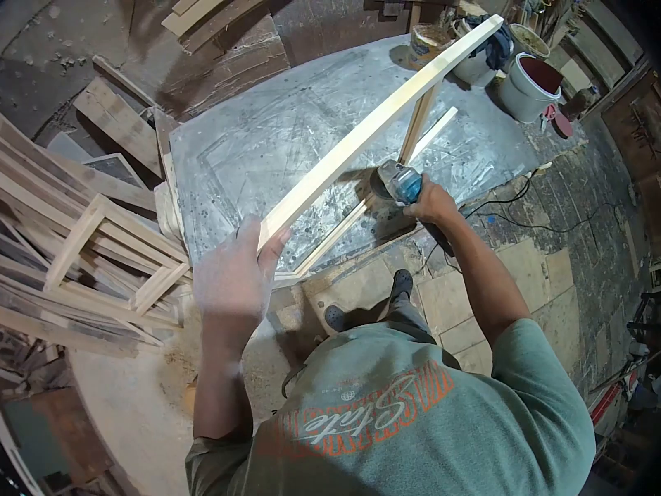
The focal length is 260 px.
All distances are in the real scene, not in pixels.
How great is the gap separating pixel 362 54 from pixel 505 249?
4.133 feet

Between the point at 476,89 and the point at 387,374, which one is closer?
the point at 387,374

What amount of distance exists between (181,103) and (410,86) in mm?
993

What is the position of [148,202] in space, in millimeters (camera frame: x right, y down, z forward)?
(-728, -188, 836)

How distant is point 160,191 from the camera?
2.335ft

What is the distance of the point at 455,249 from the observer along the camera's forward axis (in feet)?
1.322

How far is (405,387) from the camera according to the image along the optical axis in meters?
0.217

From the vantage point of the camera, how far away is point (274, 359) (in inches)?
39.71

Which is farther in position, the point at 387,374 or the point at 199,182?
the point at 199,182

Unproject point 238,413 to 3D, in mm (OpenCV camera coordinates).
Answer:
(-109, 204, 253)

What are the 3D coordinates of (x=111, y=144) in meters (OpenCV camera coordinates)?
(-0.815, -0.401, 0.649)

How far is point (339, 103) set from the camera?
0.676m

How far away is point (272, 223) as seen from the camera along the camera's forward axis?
0.253m

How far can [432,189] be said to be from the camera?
46.5 cm

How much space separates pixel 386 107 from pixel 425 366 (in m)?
0.286

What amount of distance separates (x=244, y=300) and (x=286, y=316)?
1097 millimetres

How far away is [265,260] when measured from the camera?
25.0 cm

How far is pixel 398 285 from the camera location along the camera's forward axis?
4.179 feet

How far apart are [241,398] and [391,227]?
0.506 meters

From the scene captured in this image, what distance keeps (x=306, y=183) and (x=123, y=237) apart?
25.91 inches
